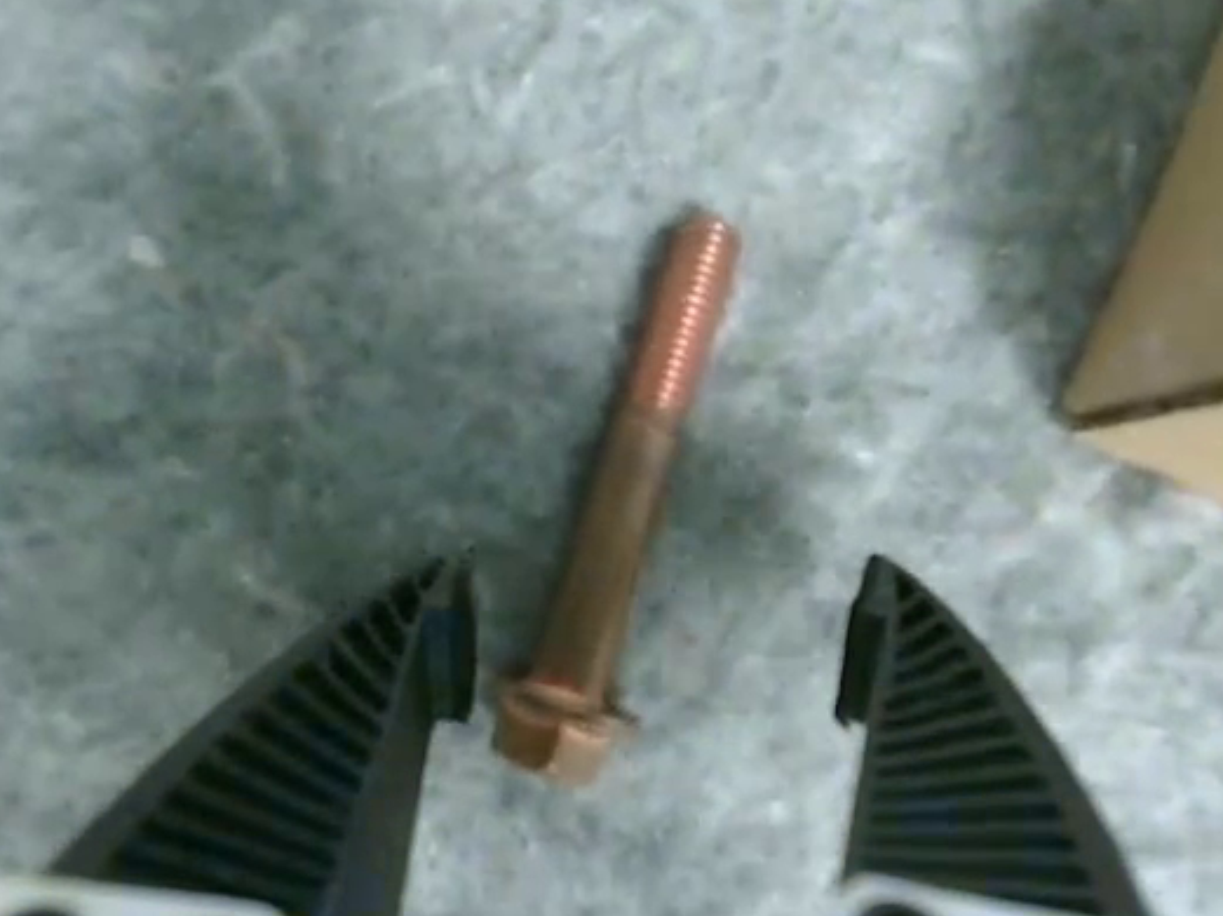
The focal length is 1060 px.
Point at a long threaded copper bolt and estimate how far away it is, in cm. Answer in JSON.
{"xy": [611, 539], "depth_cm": 13.4}
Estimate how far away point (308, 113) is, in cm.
15.0
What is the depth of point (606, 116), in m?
0.15
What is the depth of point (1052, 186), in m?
0.15
